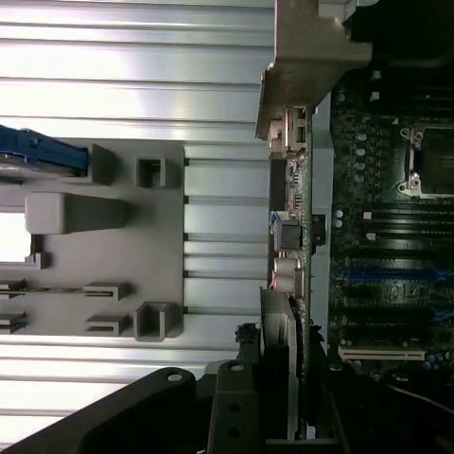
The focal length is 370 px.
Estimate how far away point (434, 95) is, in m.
0.37
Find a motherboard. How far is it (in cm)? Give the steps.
Location: (446, 229)
Opposite edges: (445, 71), (445, 368)
Size in the image = 368 - 71 = 297 px
Actual size ≈ 30.5 cm
Depth = focal length · actual size / size in the image = 370 · 30.5 / 297 = 38.0 cm
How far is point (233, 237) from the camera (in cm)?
39.7
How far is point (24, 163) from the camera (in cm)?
26.4
